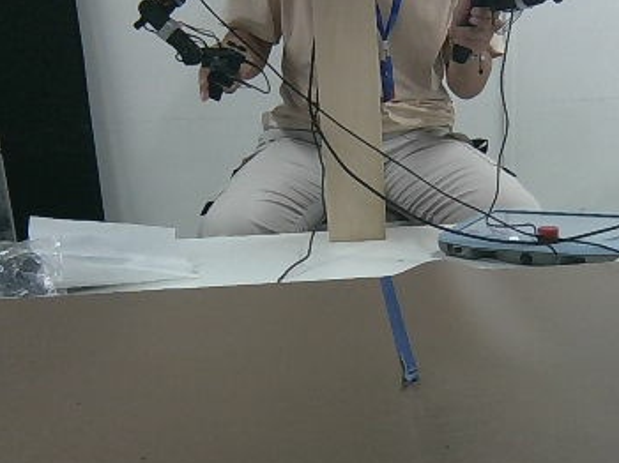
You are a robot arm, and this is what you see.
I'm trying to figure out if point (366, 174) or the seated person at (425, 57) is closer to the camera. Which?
It's point (366, 174).
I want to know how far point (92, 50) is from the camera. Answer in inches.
I'd say 99.5 in.
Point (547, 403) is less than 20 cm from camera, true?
No
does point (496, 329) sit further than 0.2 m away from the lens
Yes
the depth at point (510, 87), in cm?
257.8 cm.
